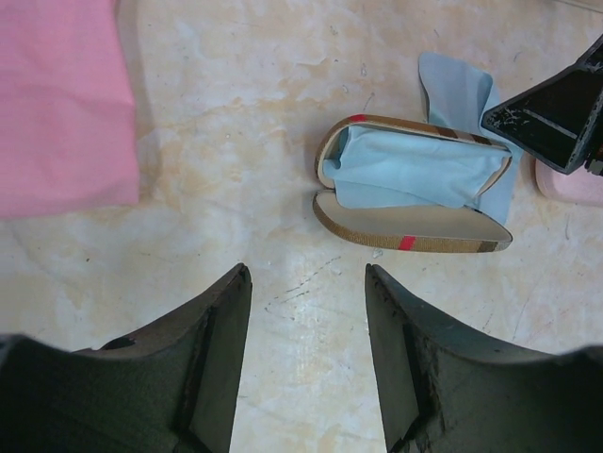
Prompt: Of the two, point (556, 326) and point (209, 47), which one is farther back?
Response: point (556, 326)

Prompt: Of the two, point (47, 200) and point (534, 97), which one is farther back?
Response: point (534, 97)

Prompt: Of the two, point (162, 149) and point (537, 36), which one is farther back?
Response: point (537, 36)

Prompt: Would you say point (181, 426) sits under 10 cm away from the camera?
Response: yes

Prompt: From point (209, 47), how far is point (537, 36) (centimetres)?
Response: 34.3 cm

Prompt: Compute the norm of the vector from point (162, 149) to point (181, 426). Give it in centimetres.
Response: 19.5 cm

